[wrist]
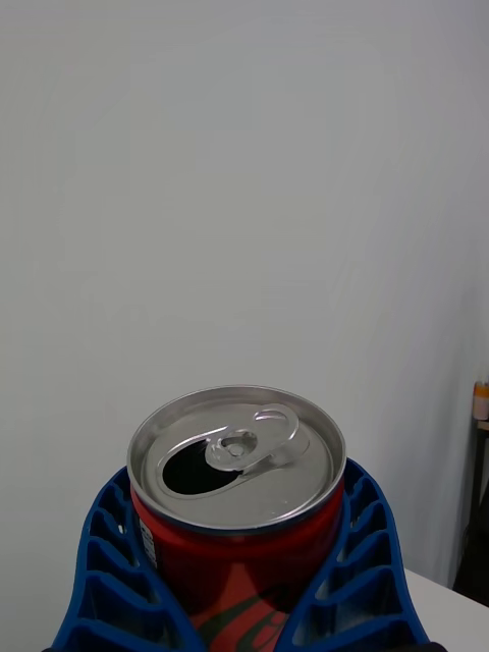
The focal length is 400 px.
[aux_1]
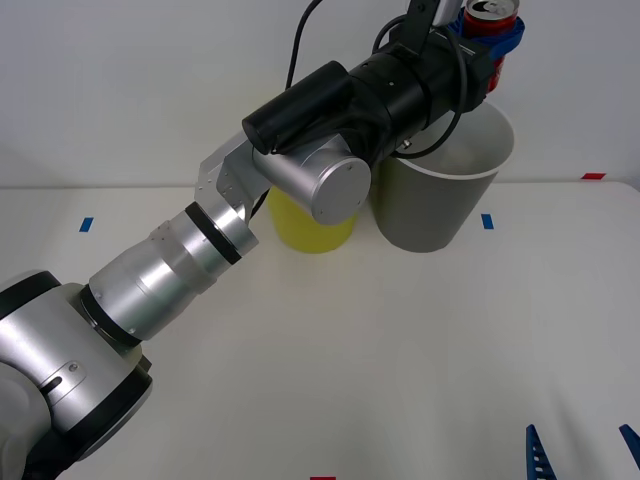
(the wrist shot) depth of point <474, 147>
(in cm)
about 103 centimeters
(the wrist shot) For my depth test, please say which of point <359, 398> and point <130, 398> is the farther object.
point <359, 398>
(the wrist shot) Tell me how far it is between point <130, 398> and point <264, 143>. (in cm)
about 30 centimeters
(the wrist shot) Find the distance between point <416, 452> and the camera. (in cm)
about 86 centimeters
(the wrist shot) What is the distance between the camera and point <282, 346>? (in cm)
about 48 centimeters
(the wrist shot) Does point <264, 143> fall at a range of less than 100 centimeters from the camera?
yes
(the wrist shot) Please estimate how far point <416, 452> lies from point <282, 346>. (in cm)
about 56 centimeters
